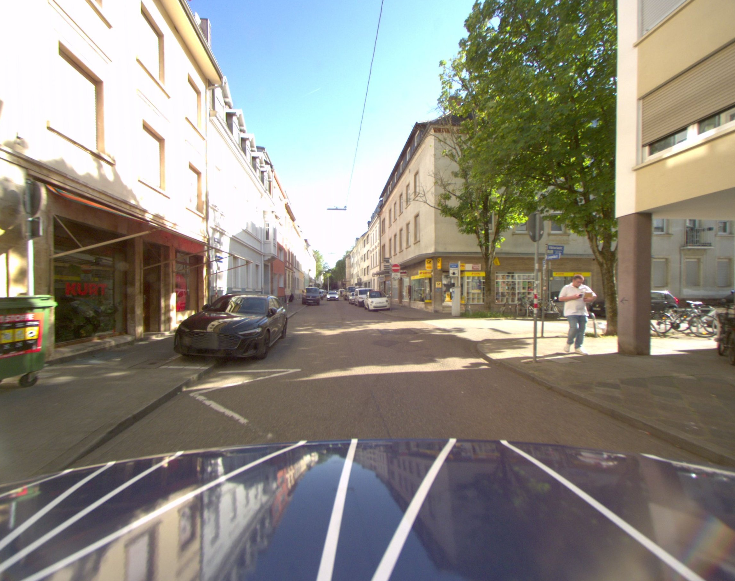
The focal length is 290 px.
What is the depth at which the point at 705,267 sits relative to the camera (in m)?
21.0

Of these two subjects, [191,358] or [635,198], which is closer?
[191,358]

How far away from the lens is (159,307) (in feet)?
29.2

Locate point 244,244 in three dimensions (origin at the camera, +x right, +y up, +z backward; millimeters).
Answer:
(-7318, 2749, -17066)

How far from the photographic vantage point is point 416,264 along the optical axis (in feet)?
73.7

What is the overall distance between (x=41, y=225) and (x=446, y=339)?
1046 centimetres

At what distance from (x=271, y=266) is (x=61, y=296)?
61.2 feet

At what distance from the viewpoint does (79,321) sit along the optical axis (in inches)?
254

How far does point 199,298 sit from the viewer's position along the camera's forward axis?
11560 mm

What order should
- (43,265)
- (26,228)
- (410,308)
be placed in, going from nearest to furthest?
(26,228) < (43,265) < (410,308)

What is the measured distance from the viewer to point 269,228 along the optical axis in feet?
73.3

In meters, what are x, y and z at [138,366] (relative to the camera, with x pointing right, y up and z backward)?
(-4.81, -1.59, -5.87)

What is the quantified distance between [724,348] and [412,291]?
18.2 meters

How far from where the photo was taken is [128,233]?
728 centimetres

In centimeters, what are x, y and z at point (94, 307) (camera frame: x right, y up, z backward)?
(-634, -40, -647)

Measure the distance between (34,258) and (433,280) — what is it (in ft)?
56.5

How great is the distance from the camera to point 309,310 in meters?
23.0

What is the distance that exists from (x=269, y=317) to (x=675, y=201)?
8.78m

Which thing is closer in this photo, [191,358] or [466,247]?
[191,358]

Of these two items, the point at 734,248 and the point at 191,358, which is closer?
the point at 191,358

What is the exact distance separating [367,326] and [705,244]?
954 inches

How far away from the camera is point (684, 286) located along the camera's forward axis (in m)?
20.8

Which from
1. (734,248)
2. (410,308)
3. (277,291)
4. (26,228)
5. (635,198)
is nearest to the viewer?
(26,228)
